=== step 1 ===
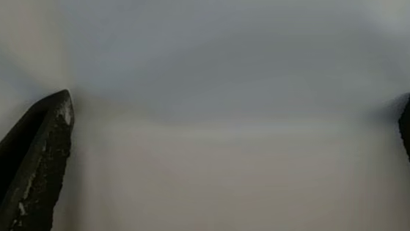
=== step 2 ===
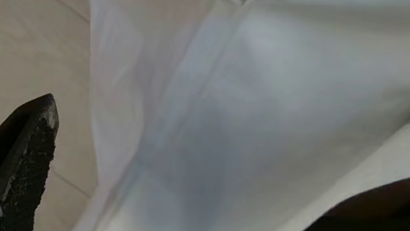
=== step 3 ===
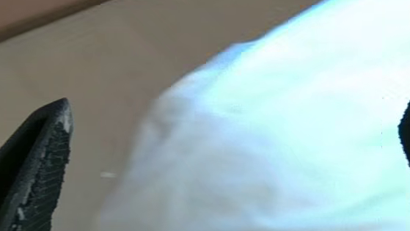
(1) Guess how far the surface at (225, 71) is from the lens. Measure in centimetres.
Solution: 61.9 centimetres.
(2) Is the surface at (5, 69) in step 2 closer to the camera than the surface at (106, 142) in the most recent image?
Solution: Yes.
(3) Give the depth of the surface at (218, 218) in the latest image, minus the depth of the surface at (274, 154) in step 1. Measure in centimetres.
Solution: 45.8 centimetres.
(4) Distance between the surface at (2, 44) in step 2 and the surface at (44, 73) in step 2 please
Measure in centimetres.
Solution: 6.7 centimetres.
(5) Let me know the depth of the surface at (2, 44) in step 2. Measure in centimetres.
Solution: 63.9 centimetres.
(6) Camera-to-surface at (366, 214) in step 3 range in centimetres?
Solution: 57.2 centimetres.
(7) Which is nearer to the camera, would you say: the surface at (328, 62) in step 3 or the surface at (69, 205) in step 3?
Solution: The surface at (328, 62) in step 3.
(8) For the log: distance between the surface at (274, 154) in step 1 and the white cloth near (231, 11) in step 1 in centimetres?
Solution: 4.6 centimetres.
